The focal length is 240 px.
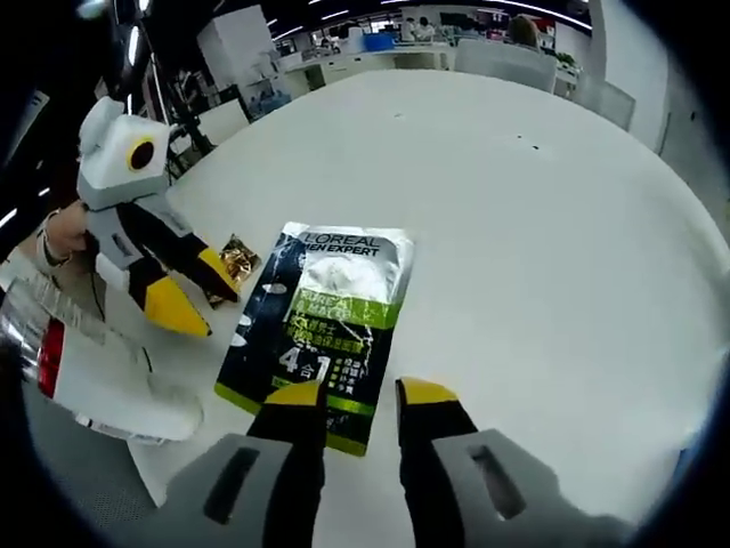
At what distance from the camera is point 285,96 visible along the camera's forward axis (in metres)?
2.639

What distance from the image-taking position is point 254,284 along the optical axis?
0.613 feet

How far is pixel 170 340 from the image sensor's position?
0.172 meters

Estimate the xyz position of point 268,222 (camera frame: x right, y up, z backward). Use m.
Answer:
(-0.098, 0.053, -0.232)

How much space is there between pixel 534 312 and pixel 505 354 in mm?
36

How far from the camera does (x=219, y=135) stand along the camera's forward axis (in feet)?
5.041

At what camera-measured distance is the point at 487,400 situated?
106 mm

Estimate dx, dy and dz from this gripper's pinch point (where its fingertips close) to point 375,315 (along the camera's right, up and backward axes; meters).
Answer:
(-0.003, 0.029, -0.020)

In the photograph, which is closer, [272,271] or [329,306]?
[329,306]

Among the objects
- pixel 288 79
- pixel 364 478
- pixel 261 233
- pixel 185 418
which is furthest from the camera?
pixel 288 79

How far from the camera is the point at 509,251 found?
155mm

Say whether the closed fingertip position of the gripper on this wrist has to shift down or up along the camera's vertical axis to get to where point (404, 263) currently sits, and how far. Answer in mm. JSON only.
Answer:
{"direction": "up", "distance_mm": 62}

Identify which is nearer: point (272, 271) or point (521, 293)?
point (521, 293)

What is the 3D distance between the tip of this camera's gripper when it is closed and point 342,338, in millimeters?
32

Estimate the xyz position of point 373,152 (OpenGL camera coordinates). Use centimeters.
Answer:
(1.3, 14.8, -27.0)

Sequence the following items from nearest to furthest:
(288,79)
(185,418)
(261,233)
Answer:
1. (185,418)
2. (261,233)
3. (288,79)

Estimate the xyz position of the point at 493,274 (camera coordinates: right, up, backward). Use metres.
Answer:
(0.089, -0.001, -0.148)

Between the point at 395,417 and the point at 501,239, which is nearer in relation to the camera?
the point at 395,417

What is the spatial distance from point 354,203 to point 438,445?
0.202 meters

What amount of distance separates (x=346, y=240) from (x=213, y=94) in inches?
191.62

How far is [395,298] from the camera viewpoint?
15.2cm

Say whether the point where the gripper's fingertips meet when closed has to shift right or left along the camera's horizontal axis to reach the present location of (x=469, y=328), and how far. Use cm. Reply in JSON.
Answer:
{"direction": "right", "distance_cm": 5.3}

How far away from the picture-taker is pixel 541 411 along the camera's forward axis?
91mm

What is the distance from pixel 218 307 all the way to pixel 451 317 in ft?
0.608

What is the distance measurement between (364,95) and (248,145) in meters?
0.295

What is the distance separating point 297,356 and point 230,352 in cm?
5.8

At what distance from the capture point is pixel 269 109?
2713 millimetres
